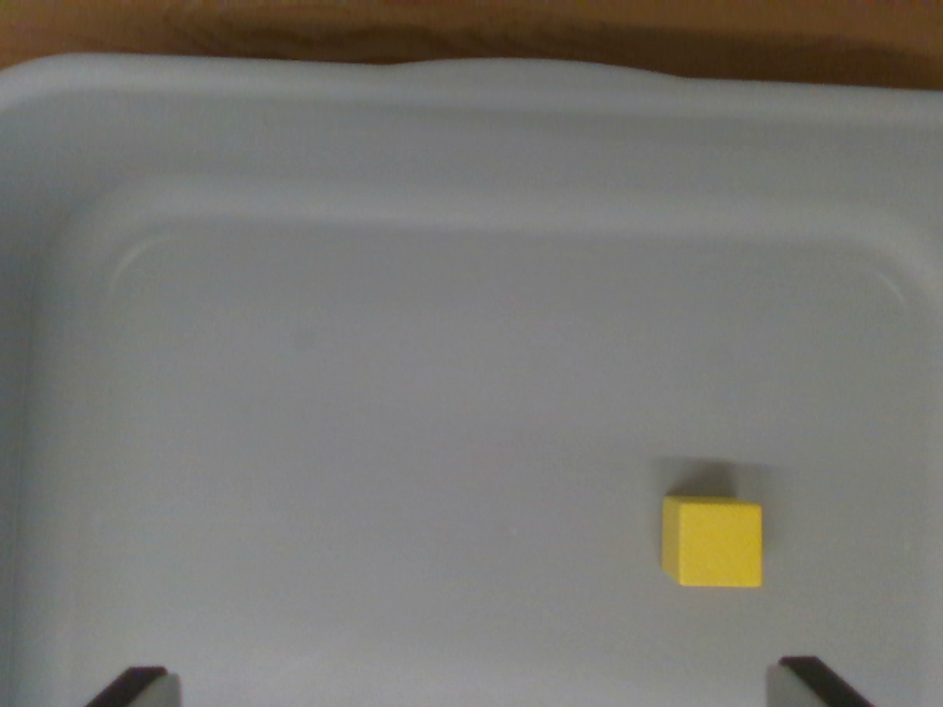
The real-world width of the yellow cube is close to 5.4cm.
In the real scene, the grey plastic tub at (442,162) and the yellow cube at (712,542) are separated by 26.2cm, point to point.
